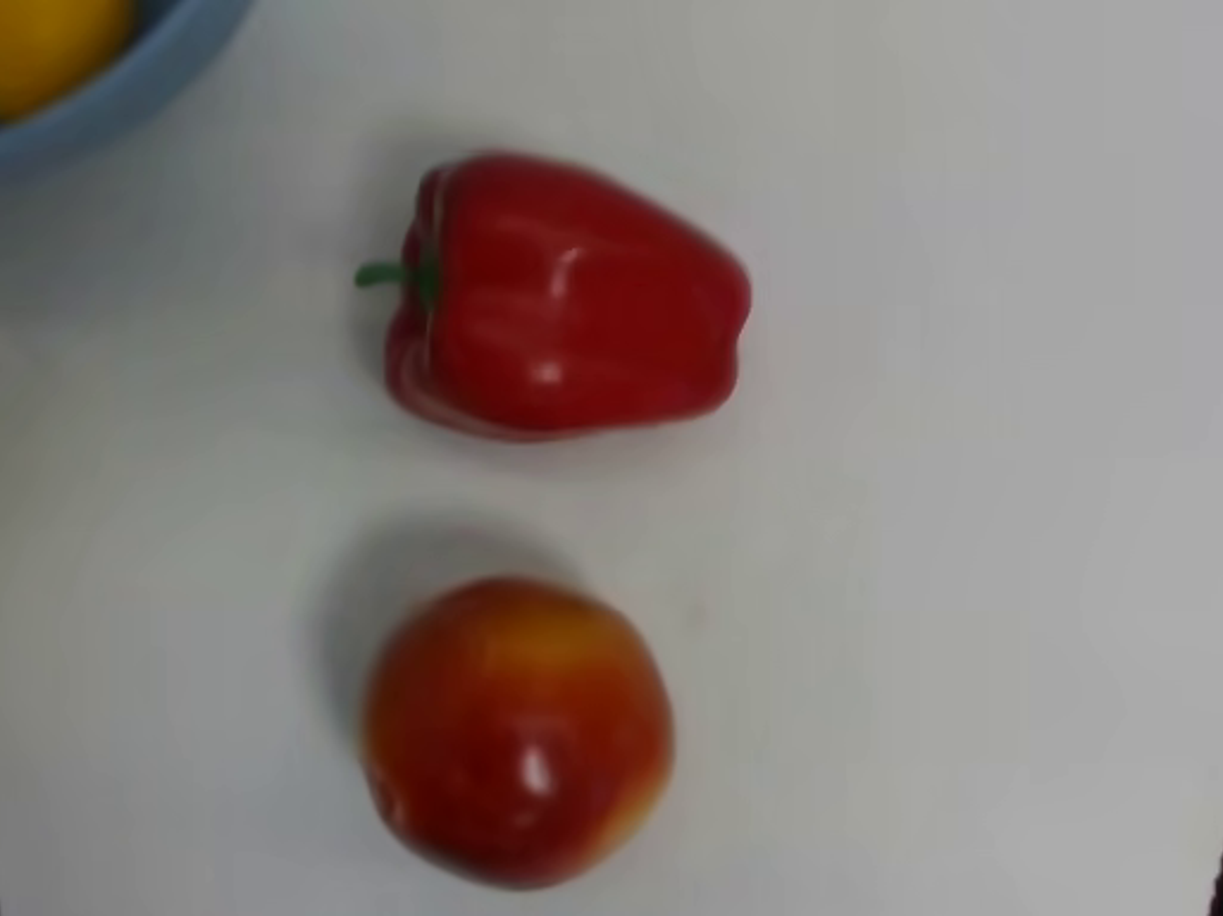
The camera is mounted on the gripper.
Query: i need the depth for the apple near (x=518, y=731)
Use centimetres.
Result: around 31.9 centimetres
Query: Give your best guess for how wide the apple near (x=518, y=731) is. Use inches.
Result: around 2.9 inches
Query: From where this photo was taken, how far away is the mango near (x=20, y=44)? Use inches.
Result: around 13.6 inches
